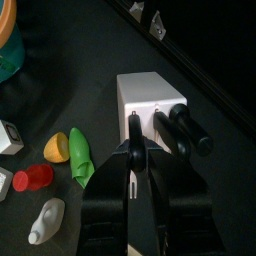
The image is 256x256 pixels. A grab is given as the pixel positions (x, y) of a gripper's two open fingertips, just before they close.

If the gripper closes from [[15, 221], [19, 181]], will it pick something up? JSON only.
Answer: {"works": false, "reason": "finger_hits_object"}

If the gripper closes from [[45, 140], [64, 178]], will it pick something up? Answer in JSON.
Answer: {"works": false, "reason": "misses"}

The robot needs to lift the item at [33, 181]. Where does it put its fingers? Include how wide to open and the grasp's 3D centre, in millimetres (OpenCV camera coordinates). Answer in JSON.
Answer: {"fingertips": [[34, 155], [35, 200]], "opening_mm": 51, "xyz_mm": [-143, 53, 239]}

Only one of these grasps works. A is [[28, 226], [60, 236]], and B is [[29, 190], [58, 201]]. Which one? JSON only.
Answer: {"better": "A", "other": "slips"}

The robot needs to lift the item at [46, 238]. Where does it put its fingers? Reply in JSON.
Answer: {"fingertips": [[34, 212], [61, 225]]}

